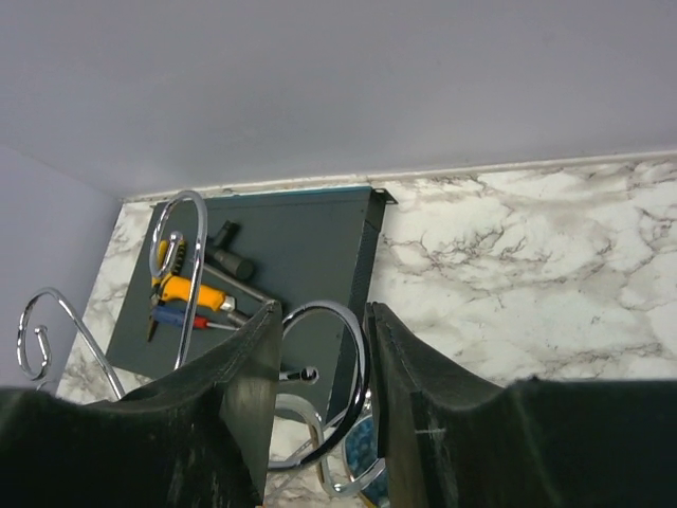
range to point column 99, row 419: 0.043 m
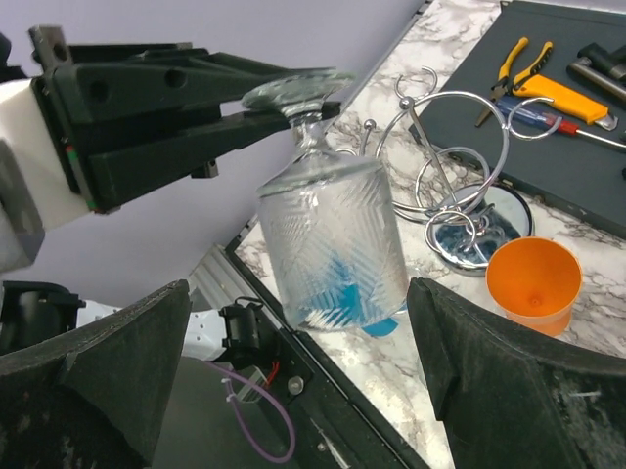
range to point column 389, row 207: 0.179 m
